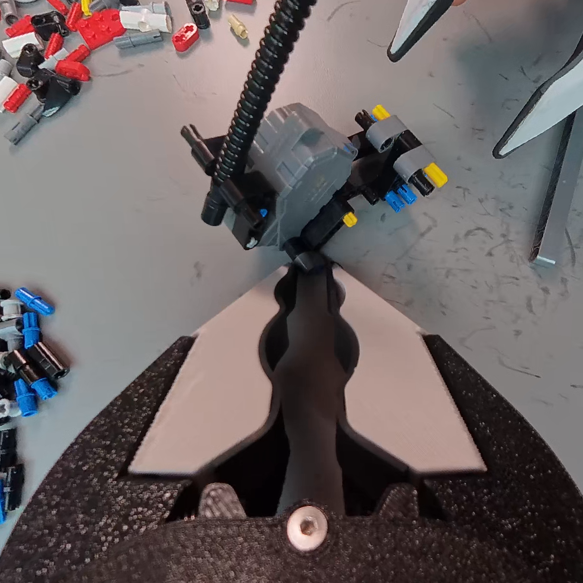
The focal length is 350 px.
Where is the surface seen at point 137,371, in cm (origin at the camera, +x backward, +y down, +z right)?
(-15.1, 3.4, -6.4)

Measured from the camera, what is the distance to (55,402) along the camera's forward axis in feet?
0.49

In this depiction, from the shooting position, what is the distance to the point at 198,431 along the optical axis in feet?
0.23

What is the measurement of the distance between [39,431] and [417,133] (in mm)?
212

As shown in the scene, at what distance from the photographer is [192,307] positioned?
15.6 centimetres

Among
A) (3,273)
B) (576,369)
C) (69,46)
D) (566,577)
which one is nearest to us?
(566,577)

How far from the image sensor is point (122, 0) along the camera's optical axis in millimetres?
196

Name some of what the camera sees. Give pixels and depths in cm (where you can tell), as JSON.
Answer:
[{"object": "black ribbed hose", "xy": [286, 3]}, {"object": "partly built lego assembly", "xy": [299, 168], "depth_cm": 10.7}]

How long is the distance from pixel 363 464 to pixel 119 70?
0.22m

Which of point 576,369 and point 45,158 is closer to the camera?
point 576,369

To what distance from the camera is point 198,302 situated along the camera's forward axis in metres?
0.16

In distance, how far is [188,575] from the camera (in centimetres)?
4.7

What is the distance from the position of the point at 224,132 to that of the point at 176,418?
0.15m

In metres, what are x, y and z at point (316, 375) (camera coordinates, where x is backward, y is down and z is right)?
(-0.144, 0.035, 0.011)

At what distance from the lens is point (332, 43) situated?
185 millimetres

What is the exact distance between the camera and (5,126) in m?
0.19

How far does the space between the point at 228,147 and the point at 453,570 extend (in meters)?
0.10

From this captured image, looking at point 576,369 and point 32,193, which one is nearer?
point 576,369
